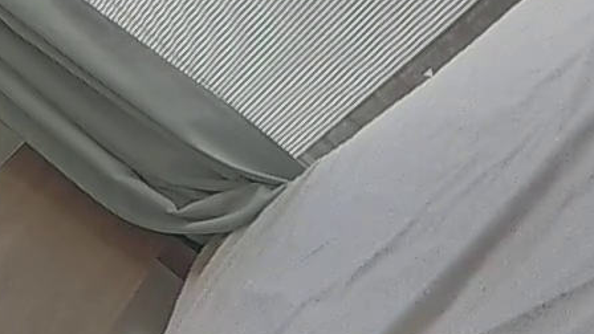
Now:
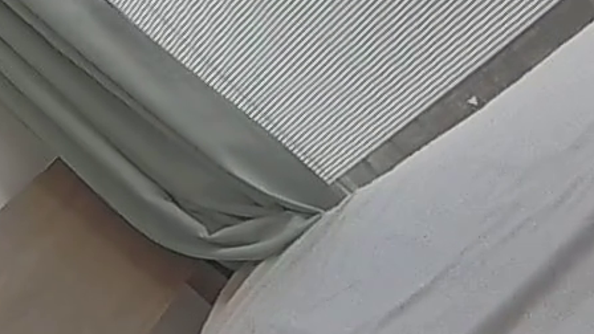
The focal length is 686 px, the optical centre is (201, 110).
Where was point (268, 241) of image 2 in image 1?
[236, 213]
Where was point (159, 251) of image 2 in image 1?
[130, 228]
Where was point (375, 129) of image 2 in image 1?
[337, 101]
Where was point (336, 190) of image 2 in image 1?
[300, 160]
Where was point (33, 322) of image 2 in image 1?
[10, 305]
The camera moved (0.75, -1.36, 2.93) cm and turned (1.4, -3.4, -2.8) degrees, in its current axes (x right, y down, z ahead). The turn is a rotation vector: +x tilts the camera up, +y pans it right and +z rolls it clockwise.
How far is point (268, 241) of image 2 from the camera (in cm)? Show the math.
Same point in image 1: (236, 213)
Lens distortion: small
Without the rotation = (236, 213) rotated by (-1.4, 3.4, 2.8) degrees = (272, 233)
Disparity in y = 233 − 241 = -8 px, too small to triangulate
Depth by eye ≈ 138.5 cm
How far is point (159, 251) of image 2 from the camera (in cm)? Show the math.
Same point in image 1: (130, 228)
Lens distortion: small
Without the rotation = (130, 228) rotated by (-1.4, 3.4, 2.8) degrees = (165, 242)
Disparity in y = 242 − 251 = -9 px, too small to triangulate
Depth by eye ≈ 149.2 cm
